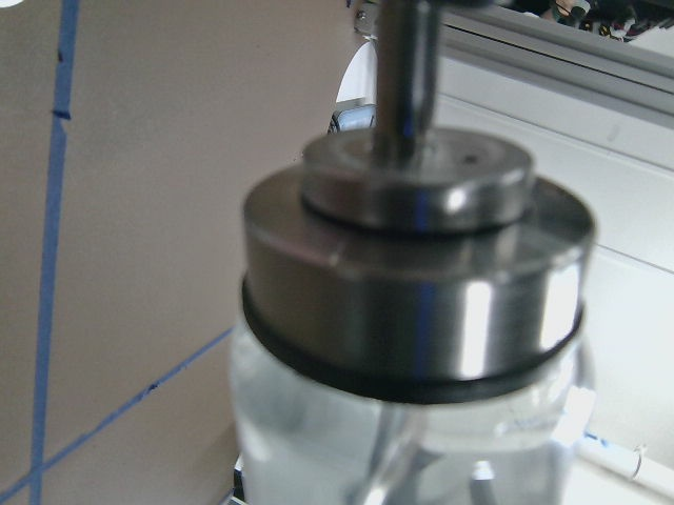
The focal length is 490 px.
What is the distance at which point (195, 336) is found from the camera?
20.26 inches

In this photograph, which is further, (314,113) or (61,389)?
(314,113)

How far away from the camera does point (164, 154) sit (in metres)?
0.353

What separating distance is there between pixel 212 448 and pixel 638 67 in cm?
70.6

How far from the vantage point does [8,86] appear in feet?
0.752

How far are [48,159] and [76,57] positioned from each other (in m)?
0.057

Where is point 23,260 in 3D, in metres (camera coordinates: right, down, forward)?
(-0.179, 0.005, 0.276)

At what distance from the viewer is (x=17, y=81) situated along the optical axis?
0.762ft

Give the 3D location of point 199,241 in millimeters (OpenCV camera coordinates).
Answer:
(-127, -9, 447)

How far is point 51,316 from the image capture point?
1.027ft

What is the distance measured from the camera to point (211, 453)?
713 millimetres

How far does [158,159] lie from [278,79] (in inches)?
6.50

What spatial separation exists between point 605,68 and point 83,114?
468 millimetres

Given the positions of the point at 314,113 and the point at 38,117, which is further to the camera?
the point at 314,113

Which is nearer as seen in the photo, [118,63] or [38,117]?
[38,117]

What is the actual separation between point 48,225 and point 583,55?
49.3 cm

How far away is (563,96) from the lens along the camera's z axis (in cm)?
50.0

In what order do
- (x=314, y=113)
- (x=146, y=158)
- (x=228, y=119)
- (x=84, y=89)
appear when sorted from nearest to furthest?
1. (x=84, y=89)
2. (x=146, y=158)
3. (x=228, y=119)
4. (x=314, y=113)

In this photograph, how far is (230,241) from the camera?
0.503 meters

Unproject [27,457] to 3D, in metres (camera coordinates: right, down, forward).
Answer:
(-0.221, 0.147, 0.345)

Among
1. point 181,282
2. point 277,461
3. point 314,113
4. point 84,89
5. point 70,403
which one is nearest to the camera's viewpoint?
point 277,461

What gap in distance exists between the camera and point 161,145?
1.137ft

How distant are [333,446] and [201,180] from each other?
25.6 centimetres
